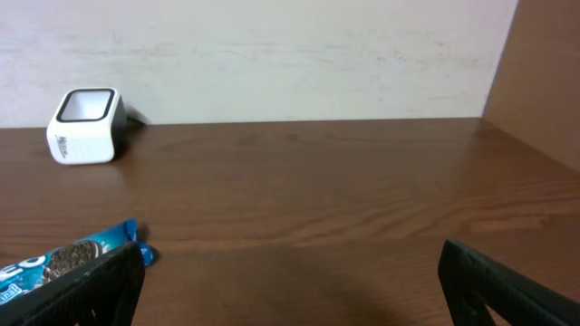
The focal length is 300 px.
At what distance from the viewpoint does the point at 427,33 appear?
1.769 ft

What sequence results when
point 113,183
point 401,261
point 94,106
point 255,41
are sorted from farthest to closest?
1. point 255,41
2. point 94,106
3. point 113,183
4. point 401,261

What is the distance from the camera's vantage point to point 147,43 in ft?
1.627

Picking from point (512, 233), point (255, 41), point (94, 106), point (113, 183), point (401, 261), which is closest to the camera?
point (401, 261)

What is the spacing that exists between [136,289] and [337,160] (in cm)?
41.3

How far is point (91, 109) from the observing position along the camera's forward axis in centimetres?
44.9

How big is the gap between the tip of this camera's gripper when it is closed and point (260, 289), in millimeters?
201

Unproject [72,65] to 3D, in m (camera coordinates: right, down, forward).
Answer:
(-0.369, -0.166, 0.501)

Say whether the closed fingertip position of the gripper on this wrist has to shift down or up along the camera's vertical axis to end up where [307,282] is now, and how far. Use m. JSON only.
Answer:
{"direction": "down", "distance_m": 0.081}

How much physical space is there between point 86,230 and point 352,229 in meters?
0.307

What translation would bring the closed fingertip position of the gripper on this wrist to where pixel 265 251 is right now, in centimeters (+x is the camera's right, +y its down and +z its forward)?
(-2.4, 6.1, 22.0)

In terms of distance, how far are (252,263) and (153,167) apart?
24.6 centimetres

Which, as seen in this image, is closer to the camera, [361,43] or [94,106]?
[94,106]

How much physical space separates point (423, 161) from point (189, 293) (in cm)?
40.2

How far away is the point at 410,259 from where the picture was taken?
308 mm

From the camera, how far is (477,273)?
0.077m

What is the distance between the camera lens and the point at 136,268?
0.090 meters

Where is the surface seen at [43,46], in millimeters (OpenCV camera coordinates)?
(-405, -191, 483)

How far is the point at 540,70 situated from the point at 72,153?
778 millimetres

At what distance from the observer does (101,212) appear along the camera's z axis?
362 millimetres

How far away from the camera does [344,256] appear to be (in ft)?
1.019

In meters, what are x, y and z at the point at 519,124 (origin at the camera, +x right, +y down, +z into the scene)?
(0.444, -0.071, 0.557)

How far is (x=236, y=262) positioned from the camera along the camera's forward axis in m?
0.302

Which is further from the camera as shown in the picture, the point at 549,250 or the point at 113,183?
the point at 113,183

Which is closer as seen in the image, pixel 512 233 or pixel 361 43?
pixel 512 233

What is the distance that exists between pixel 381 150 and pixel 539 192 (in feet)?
0.746

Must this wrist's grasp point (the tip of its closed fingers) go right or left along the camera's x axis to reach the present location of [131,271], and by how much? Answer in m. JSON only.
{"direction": "left", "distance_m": 0.046}
